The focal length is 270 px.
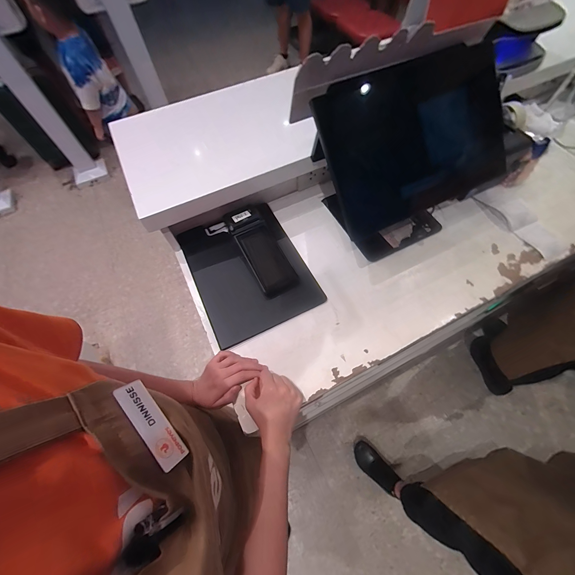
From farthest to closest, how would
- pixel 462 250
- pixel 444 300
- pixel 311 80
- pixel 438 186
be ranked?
pixel 462 250
pixel 444 300
pixel 438 186
pixel 311 80

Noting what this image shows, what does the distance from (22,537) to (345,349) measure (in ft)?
1.50

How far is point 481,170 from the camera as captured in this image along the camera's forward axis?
1.719ft

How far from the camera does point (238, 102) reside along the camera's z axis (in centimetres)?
79.5

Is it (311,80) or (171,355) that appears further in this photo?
(171,355)

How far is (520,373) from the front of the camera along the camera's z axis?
0.87m

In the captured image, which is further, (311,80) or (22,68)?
(22,68)

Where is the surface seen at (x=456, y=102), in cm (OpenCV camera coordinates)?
(29.4, -32.2, 47.9)

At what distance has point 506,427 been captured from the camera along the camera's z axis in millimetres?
1177

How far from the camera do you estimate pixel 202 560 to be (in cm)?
19.3

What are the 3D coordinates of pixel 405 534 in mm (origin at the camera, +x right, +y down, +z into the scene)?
(452, 945, 1038)

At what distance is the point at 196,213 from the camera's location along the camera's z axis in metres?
0.57

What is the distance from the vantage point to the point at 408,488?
2.953 ft

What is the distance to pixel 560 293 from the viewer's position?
2.618 ft

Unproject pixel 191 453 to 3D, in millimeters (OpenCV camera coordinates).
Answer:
(-79, 137, 225)

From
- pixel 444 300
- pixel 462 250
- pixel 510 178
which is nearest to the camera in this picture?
pixel 444 300

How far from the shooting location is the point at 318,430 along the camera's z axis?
1.21 metres

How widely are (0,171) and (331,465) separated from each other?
245.9 centimetres

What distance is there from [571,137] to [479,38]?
0.56 m

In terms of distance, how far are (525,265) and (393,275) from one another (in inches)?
11.23

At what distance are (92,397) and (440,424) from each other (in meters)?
1.40

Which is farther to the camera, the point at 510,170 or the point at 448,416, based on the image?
the point at 448,416
